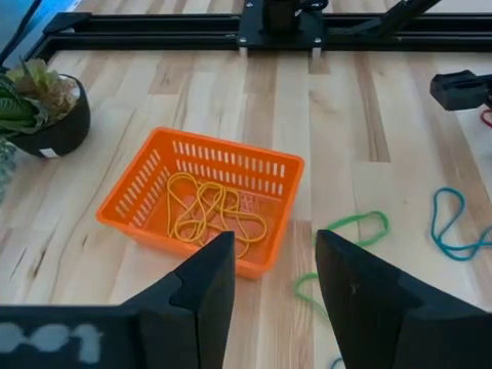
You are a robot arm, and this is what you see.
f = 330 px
Counting only the direction the gripper points, the small potted plant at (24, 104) is ahead of the jaw tips by 23.5 cm.
The lateral move that lines the hand up with the small potted plant is 23.2 cm to the left.
Right now, the orange bin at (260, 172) is 21.8 cm from the gripper tips.
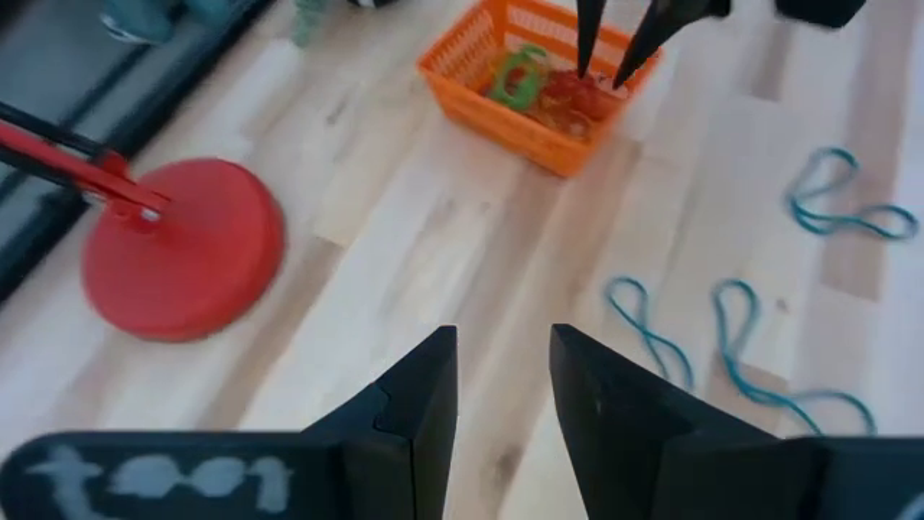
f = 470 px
Counting only the direction the gripper points, the orange bin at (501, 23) is ahead of the jaw tips by 35.1 cm.
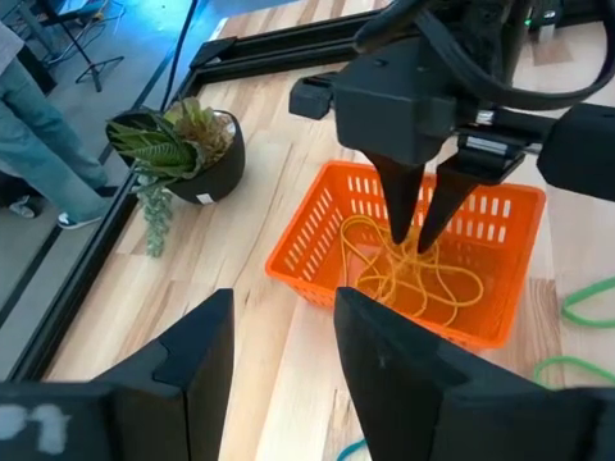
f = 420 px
Counting only the direction the gripper points, the slotted bright orange plastic bin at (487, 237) is ahead of the jaw tips by 18.4 cm.
